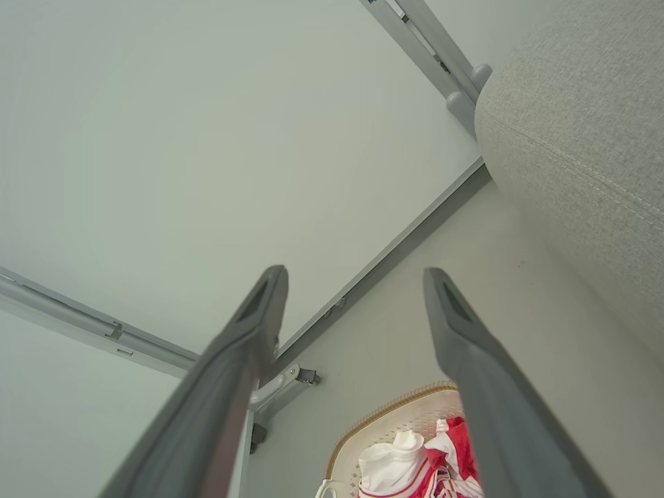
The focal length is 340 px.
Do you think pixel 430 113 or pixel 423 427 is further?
pixel 430 113

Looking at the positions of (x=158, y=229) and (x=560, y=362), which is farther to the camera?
(x=158, y=229)

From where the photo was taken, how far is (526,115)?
308mm

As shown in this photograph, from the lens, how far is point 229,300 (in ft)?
2.960

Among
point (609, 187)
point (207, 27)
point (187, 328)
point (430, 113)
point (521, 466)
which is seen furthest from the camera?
point (187, 328)

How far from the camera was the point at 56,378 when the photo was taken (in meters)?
0.691

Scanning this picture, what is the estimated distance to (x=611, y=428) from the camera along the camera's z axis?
38.9 centimetres

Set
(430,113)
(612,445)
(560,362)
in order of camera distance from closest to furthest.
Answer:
1. (612,445)
2. (560,362)
3. (430,113)

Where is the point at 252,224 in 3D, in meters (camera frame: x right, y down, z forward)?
(-0.183, -0.056, 0.792)

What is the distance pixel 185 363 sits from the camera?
0.933 m

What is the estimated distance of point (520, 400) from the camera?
63 mm

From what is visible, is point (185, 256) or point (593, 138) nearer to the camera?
point (593, 138)

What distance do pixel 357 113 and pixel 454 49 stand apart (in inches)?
8.54

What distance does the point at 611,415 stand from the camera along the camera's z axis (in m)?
0.396

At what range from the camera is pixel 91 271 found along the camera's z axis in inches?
32.43

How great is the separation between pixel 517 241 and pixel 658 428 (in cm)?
35.7

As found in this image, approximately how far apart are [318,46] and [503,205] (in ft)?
1.604

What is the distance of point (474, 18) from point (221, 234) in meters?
0.679

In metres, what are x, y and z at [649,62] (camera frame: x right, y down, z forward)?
(0.209, -0.123, 0.207)

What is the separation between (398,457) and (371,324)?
0.380 m

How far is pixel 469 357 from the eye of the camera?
7.5 cm

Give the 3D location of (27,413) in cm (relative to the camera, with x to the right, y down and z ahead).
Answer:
(-56.7, 30.6, 62.1)

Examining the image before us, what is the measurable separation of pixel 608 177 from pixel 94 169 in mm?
833
